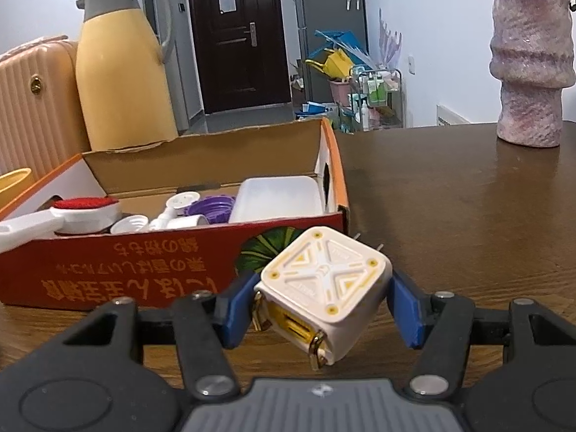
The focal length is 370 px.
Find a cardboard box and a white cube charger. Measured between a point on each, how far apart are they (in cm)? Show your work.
Cardboard box: pixel (62, 272), depth: about 21.1 cm
White cube charger: pixel (321, 292), depth: about 11.9 cm
Gap across the image: about 19.0 cm
Depth gap = 21.1 - 11.9 = 9.2 cm
Distance = sqrt(gap across the image^2 + depth gap^2) = sqrt(19.0^2 + 9.2^2) = 21.1 cm
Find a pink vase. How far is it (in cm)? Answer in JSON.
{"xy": [531, 42], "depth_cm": 40.4}
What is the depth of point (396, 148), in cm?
51.0
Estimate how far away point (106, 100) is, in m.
0.426
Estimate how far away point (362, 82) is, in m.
1.959
